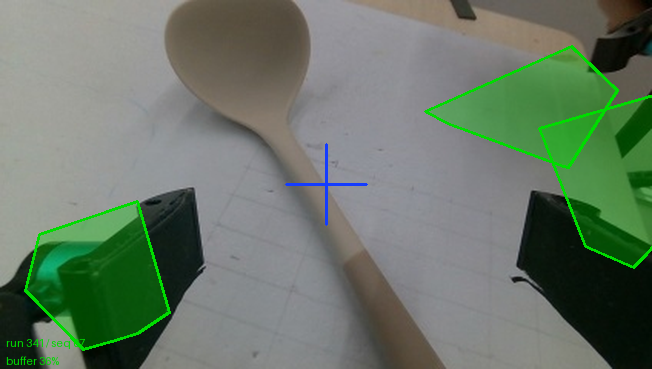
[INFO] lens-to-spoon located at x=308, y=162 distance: 20 cm.
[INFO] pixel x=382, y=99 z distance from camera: 25 cm.
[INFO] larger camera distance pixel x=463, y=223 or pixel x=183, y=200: Pixel x=463, y=223.
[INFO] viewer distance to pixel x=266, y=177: 20 cm.
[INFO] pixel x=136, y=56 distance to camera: 24 cm.
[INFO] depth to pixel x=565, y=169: 23 cm.
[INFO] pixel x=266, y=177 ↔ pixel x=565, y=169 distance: 20 cm.
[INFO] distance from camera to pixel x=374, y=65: 28 cm.
